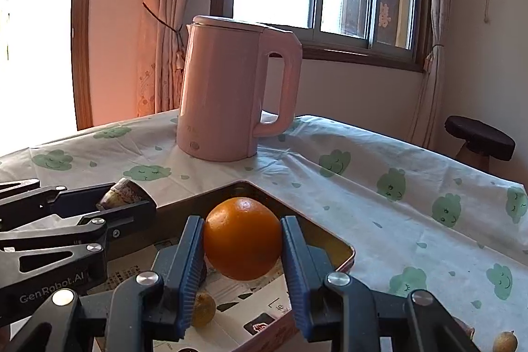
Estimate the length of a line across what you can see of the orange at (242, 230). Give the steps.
Physical size ≈ 3.5 cm
Edge pixels: (242, 196), (242, 281)
Size in the image = 281 - 196 = 85 px
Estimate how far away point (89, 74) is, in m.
0.948
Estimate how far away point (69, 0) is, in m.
0.816
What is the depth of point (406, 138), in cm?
211.5
